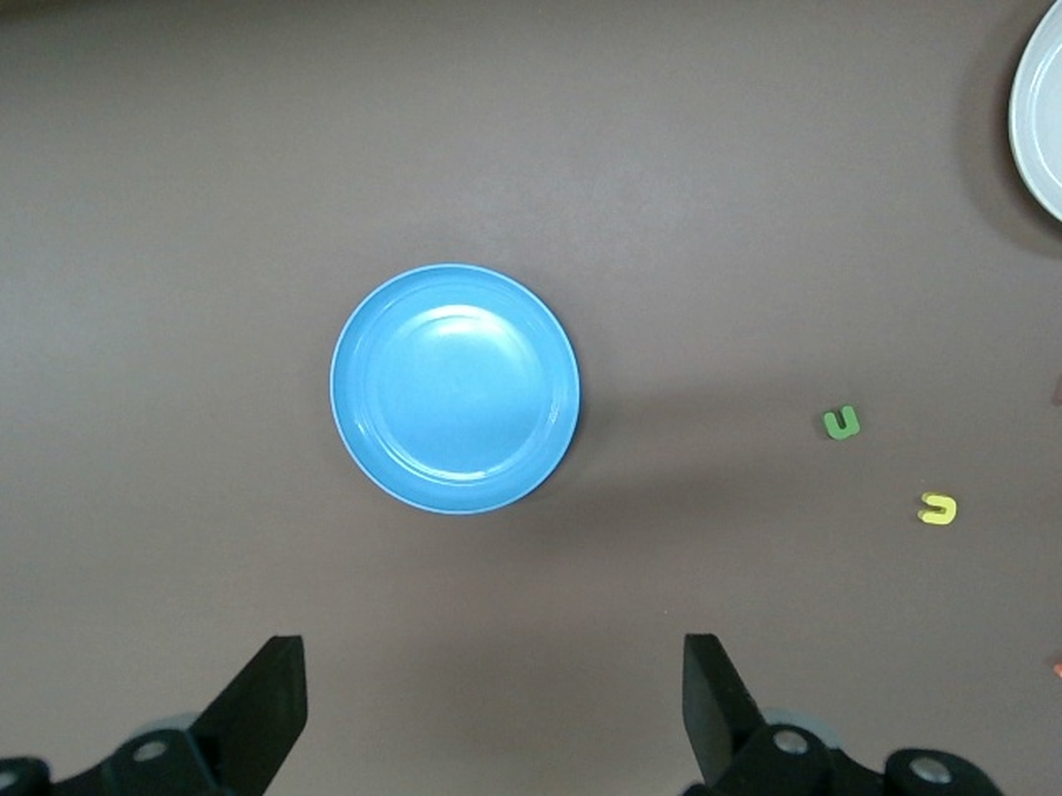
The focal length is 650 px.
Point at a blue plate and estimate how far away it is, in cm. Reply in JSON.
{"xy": [455, 372], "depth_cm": 52.1}
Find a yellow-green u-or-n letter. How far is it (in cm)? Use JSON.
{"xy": [838, 430], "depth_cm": 50.3}
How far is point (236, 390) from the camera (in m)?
0.547
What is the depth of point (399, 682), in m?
0.582
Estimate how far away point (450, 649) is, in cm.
57.1
